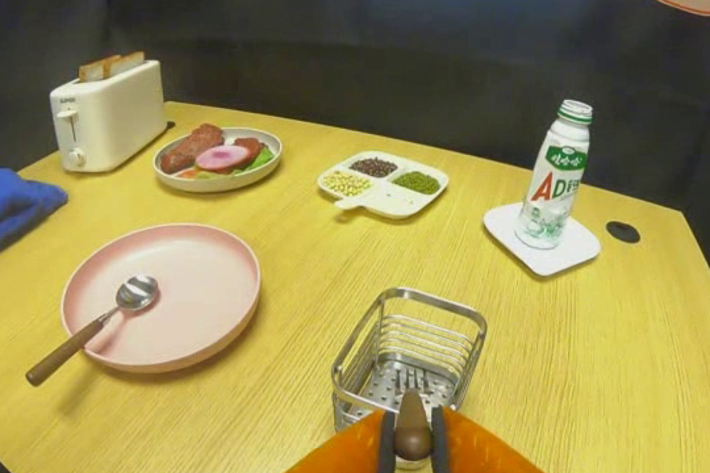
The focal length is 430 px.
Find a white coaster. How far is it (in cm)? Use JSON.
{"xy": [541, 241], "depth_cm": 49.6}
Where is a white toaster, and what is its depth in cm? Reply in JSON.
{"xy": [107, 113], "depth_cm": 50.6}
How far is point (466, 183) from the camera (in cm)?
65.8
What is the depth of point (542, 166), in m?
0.447
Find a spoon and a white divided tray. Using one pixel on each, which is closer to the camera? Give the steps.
Spoon: pixel (95, 330), depth ≈ 28.2 cm
White divided tray: pixel (381, 181), depth ≈ 59.0 cm
Comparison: 28.2 < 59.0
Closer to the camera: spoon
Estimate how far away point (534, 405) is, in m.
0.314
